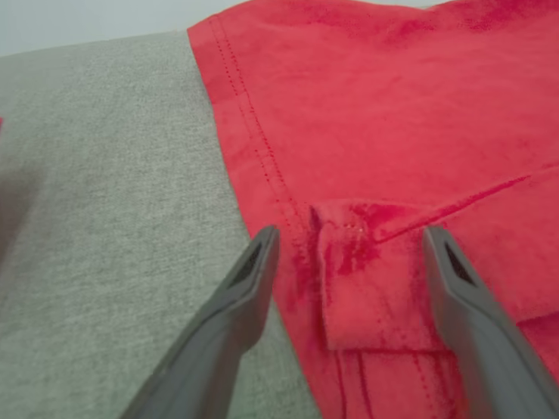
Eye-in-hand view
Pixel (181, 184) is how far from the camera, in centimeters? Somewhere near 14.3 cm.
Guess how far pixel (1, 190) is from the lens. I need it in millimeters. 157 mm.
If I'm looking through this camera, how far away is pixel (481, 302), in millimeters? About 71 mm.
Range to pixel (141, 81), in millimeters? Close to 209 mm.
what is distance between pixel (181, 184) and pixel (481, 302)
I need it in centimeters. That's roughly 10.9 cm.
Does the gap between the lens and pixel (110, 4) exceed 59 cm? No.
